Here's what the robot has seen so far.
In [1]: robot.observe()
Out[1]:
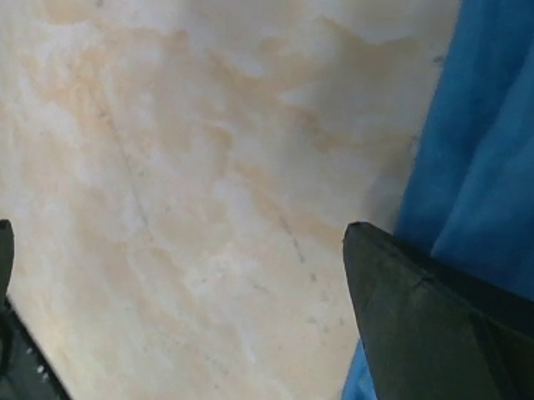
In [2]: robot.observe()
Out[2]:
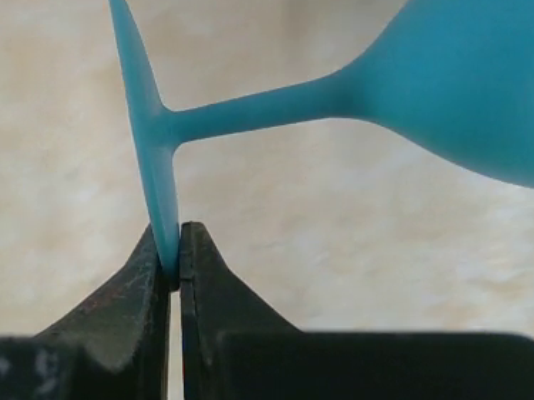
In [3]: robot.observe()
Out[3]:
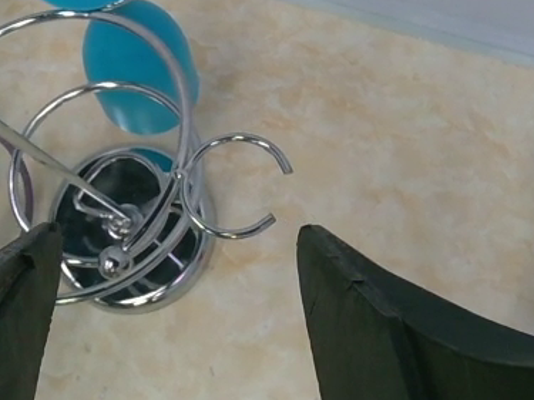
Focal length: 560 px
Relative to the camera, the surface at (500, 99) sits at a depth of fifty-one centimetres.
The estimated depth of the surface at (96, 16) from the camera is twenty-seven centimetres.
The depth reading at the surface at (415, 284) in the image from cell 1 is eleven centimetres.
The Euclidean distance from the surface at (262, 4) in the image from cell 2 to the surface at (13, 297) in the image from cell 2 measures twenty-four centimetres.
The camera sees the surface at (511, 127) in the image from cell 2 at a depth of thirteen centimetres.
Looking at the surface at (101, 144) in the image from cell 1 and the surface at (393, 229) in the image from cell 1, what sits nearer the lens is the surface at (393, 229) in the image from cell 1.
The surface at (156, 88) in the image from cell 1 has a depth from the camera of twenty centimetres.
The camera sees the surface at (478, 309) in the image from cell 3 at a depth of forty-seven centimetres.
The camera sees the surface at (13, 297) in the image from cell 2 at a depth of thirty-five centimetres.
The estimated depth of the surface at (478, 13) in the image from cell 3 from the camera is fifty-one centimetres.
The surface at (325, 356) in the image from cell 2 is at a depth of four centimetres.
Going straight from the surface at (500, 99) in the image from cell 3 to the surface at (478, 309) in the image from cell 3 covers eighteen centimetres.
